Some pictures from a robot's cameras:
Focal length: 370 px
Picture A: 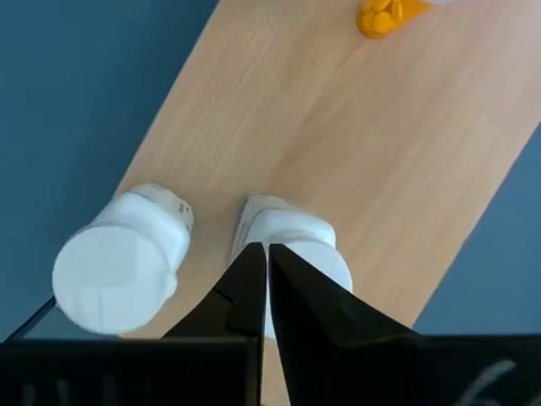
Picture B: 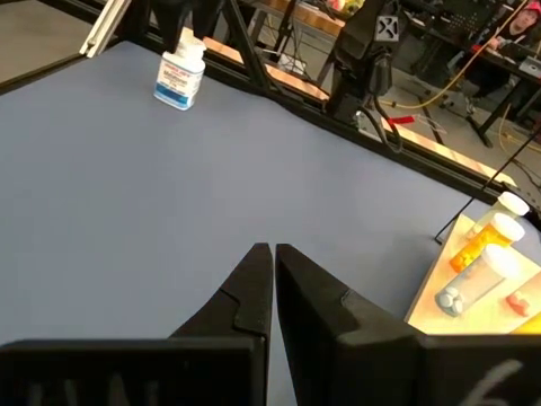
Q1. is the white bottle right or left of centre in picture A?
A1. left

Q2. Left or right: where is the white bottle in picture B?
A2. left

